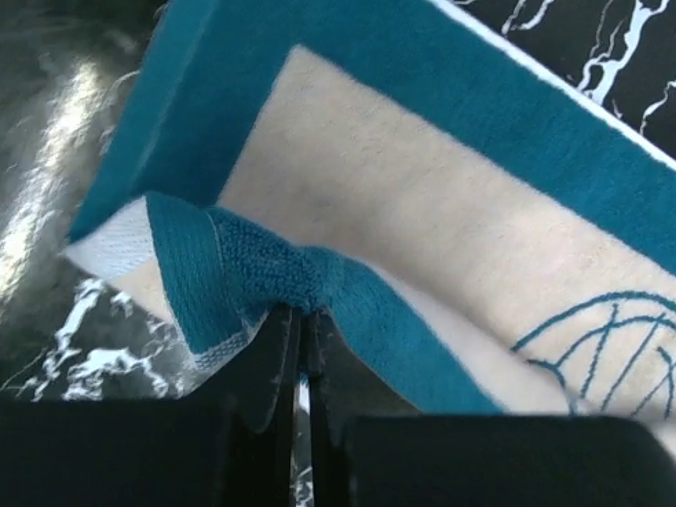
From the viewpoint of this photo, the spot at 349,402 is 7.9 cm away.
From the viewpoint of this photo, the spot at 204,197 is 24.8 cm away.
From the viewpoint of this photo, the spot at 438,18 is 24.8 cm away.
From the viewpoint of this photo, the spot at 650,35 is 27.7 cm away.
From the viewpoint of this photo, the spot at 555,166 is 28.7 cm away.
